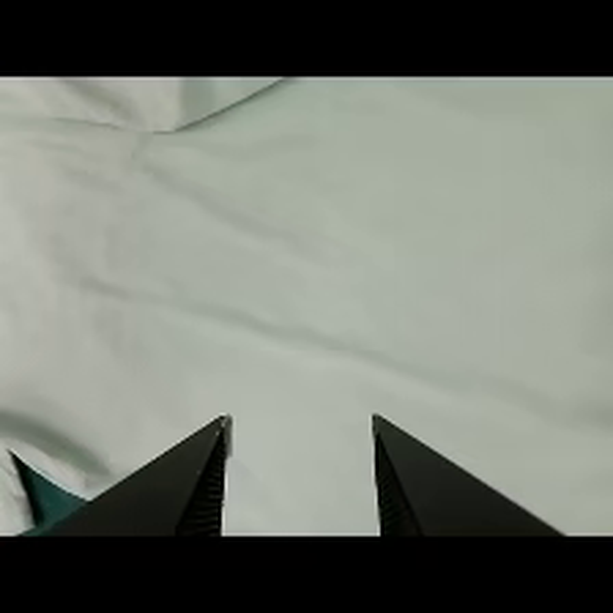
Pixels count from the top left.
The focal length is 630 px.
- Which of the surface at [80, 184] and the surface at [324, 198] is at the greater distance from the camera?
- the surface at [80, 184]
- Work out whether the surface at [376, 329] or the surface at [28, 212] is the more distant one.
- the surface at [28, 212]
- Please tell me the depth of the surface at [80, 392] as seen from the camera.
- about 17.0 in
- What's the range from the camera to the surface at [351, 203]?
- about 13.1 in
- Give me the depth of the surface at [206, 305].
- about 15.2 in
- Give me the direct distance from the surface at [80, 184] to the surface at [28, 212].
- about 1.8 in
